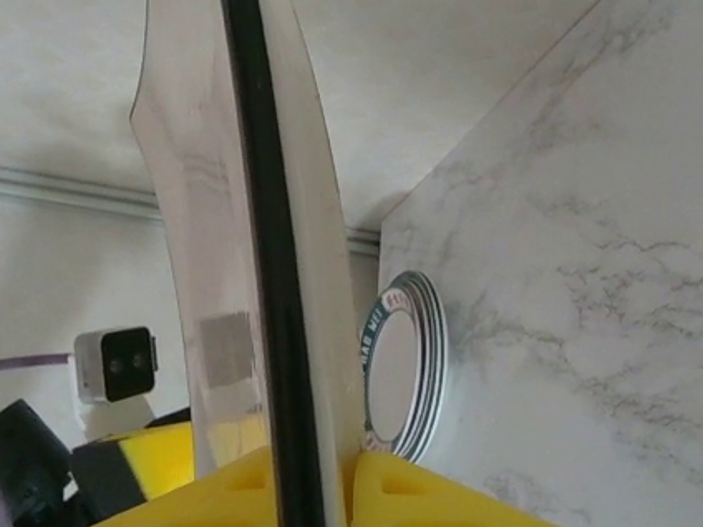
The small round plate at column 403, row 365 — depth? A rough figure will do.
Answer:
around 66 centimeters
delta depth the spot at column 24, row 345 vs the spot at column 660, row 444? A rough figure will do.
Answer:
around 41 centimeters
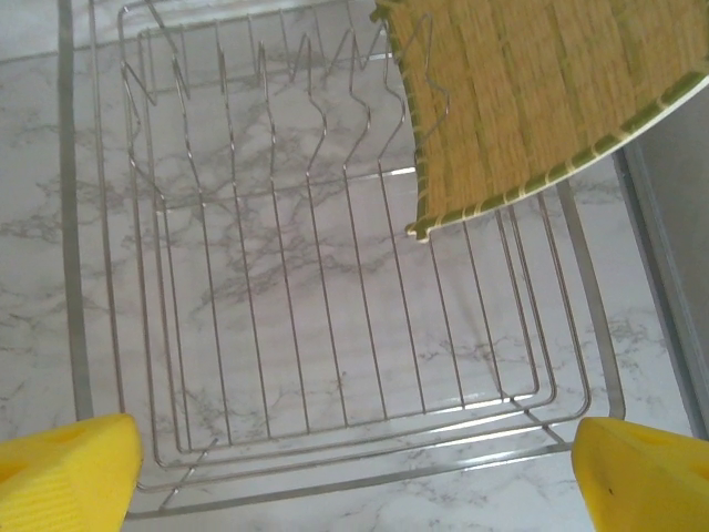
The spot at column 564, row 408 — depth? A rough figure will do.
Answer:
around 35 centimeters
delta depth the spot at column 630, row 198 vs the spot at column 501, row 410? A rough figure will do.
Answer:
around 5 centimeters
